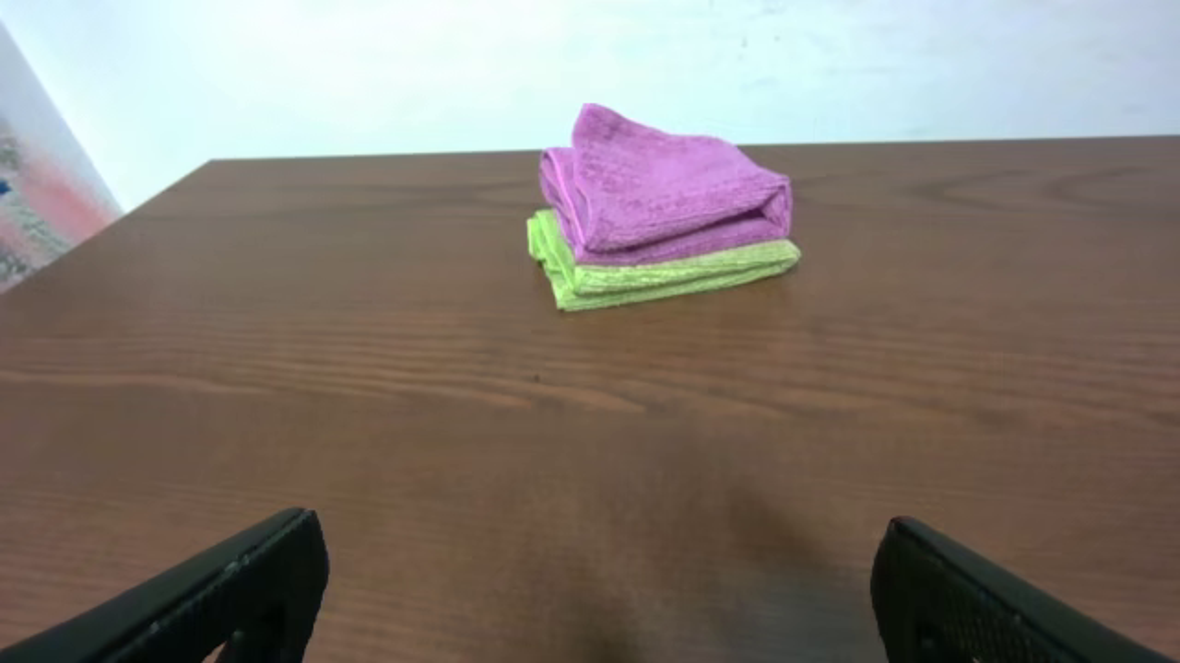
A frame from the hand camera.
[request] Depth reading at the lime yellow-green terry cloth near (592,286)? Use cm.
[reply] 37.0 cm
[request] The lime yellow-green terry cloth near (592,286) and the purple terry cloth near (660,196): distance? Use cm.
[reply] 7.0 cm
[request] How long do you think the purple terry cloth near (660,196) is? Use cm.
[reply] 15.8 cm
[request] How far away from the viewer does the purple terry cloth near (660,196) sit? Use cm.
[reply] 36.8 cm
